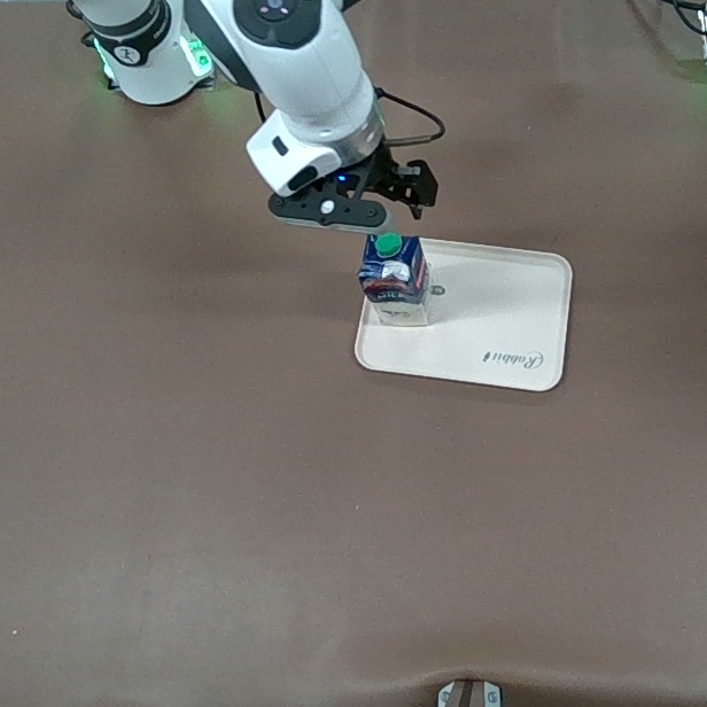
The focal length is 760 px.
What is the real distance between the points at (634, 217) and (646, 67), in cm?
29.4
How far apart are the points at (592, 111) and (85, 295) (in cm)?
86.2
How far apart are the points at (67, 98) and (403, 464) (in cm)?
85.7
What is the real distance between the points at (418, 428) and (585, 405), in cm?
24.3
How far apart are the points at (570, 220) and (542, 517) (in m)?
0.46
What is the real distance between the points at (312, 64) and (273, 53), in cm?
3.0
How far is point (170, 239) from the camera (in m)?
1.20
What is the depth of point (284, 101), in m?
0.61
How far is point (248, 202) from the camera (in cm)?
121.6
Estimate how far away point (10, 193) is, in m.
1.23
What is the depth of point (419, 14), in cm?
133.0
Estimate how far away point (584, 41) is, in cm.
131.0
